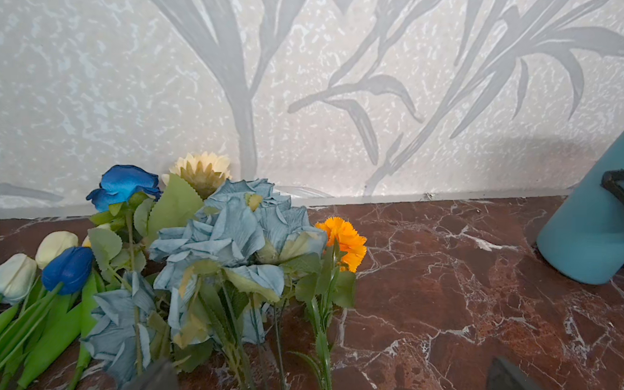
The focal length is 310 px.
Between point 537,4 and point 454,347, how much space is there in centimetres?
44.6

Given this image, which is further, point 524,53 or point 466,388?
point 524,53

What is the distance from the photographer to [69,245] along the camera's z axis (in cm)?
35.4

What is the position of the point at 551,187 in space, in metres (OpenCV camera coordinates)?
(0.516, -0.015, 0.640)

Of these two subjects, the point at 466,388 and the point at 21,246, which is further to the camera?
the point at 21,246

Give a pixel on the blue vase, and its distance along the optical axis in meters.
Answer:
(587, 237), 0.392 meters

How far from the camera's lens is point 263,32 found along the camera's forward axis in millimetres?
383

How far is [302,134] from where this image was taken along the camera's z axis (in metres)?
0.467

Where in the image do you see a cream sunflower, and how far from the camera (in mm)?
(201, 168), 407 mm

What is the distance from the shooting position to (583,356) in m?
0.334

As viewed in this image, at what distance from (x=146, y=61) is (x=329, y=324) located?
0.349m

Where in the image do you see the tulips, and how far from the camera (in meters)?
(10, 273), 0.316 meters

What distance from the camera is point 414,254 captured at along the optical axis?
16.86 inches

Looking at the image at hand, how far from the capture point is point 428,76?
45.4 cm

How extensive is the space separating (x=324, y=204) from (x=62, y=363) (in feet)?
1.124

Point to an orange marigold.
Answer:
[343, 235]

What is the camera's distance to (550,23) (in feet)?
1.448

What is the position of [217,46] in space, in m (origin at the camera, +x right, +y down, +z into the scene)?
(-0.110, -0.165, 0.383)

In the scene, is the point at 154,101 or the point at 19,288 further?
the point at 154,101

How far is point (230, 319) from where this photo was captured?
0.852 feet

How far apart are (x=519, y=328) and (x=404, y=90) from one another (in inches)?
12.91
